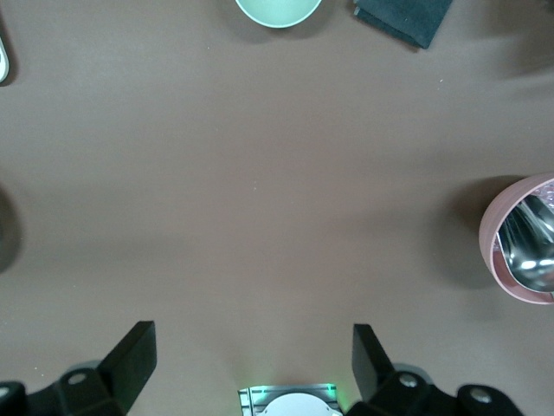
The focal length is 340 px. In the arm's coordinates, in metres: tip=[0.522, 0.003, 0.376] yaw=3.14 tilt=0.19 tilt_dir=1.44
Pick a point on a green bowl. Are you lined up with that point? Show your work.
Green bowl: at (272, 13)
Spot straight below the gripper: (275, 174)
Error right in the image ≈ 0.000 m
Error up in the image ≈ 0.220 m
Image right, in the arm's axes = (cos(yaw), sin(yaw)) = (cos(3.14), sin(3.14)) = (-1.000, 0.002)
Image up, in the arm's axes = (-sin(yaw), cos(yaw)) = (-0.002, -1.000)
Move = error right × image right + error up × image up = 0.000 × (-1.000, 0.002) + 0.220 × (-0.002, -1.000) = (0.000, -0.220) m
New position = tip + move = (0.522, 0.003) + (0.000, -0.220) = (0.522, -0.217) m
Distance to move = √(0.000² + (-0.220)²) = 0.220 m
Lined up (within 0.02 m)? 0.220 ≥ 0.02, so no
